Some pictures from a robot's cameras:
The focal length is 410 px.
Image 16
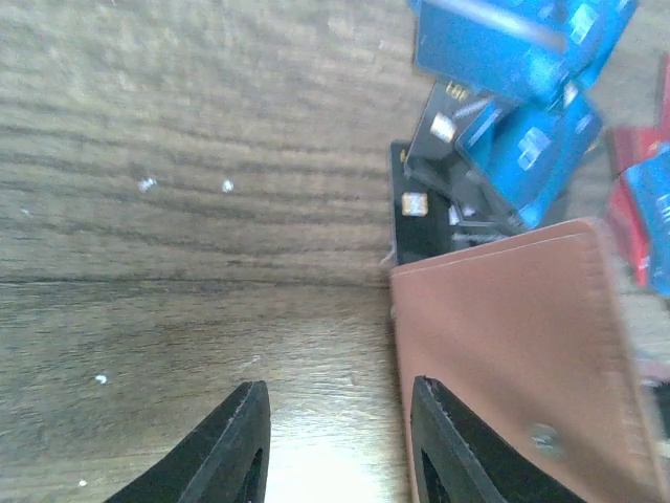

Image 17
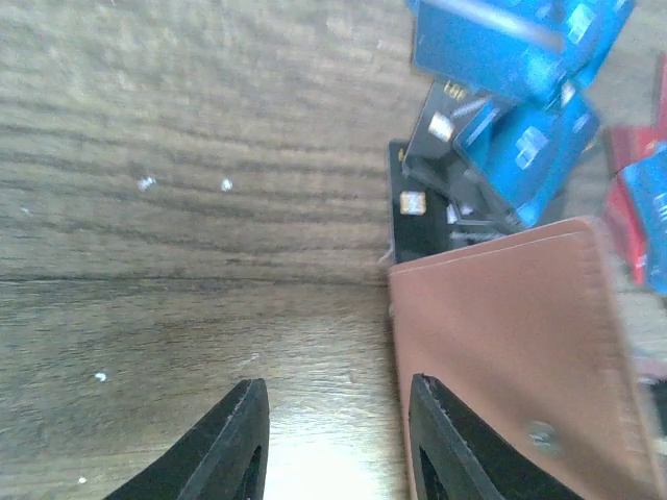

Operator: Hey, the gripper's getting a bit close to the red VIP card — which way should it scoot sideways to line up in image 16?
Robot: right
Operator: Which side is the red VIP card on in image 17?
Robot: right
